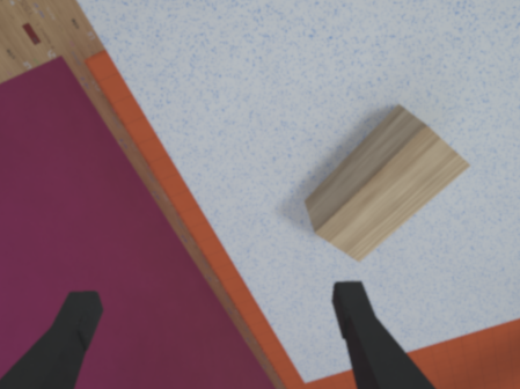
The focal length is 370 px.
- How far ahead of the fingertips, along the approach axis, is the block near (382, 184), in cm? Tell me briefly.
- Approximately 11.6 centimetres.
- In this image, is point (357, 204) less than 9 centimetres from the tips of the fingers?
- no
- Could you work out how far sideways the hand has to go to line up with the block near (382, 184), in cm? Answer in a sentence.
- That's 10.3 centimetres to the right.
- For the next grasp on point (379, 191), shift left or shift right? Tell me briefly.
- Easy: right.
- how much to nudge the hand left or right for point (306, 340)
Measure in cm. Tell me briefly.
- 7.3 centimetres to the right, more or less.
